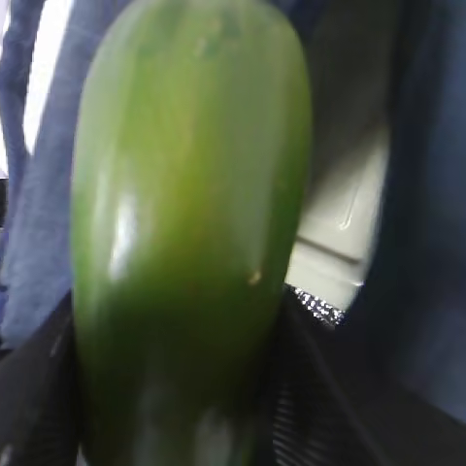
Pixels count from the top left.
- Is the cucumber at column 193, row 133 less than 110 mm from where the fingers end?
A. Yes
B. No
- A
